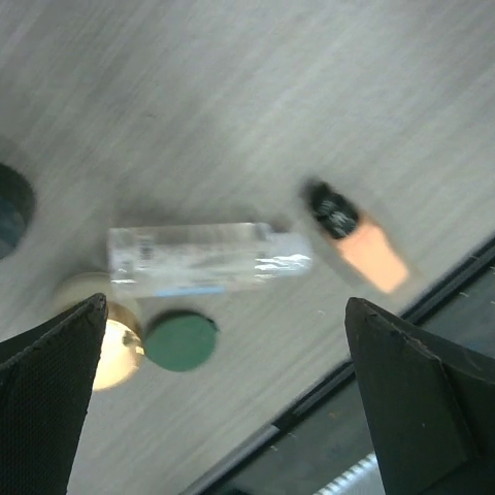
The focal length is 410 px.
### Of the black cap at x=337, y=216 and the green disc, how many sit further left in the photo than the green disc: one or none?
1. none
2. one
1. none

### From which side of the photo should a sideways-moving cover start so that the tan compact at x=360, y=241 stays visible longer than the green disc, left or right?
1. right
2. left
2. left

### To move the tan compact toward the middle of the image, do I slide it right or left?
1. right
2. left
2. left

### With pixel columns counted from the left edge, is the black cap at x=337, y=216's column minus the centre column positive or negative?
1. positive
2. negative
1. positive

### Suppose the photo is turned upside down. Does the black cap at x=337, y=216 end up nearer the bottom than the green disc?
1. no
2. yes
2. yes

